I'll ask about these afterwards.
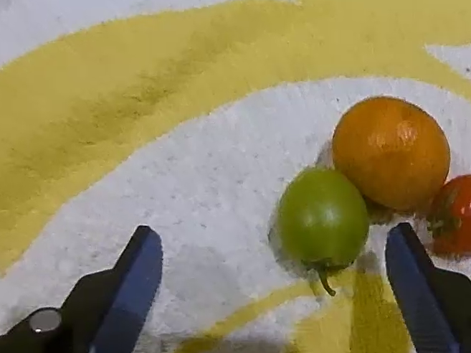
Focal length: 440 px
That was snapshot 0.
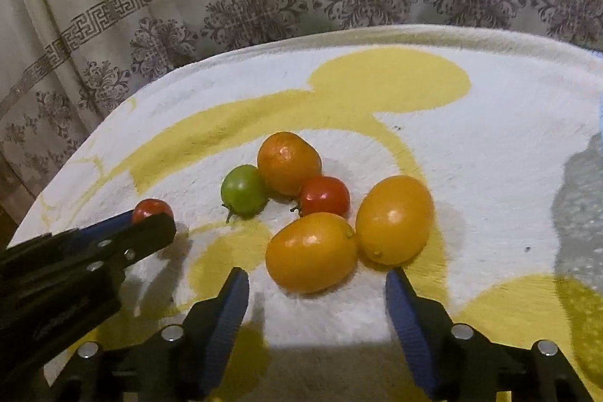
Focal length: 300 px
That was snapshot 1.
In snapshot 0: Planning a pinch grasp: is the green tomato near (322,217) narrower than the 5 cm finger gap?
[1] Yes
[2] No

[1]

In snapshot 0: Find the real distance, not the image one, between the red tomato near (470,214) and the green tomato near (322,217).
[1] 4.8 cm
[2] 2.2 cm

[1]

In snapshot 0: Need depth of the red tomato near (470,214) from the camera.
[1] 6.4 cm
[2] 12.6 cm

[2]

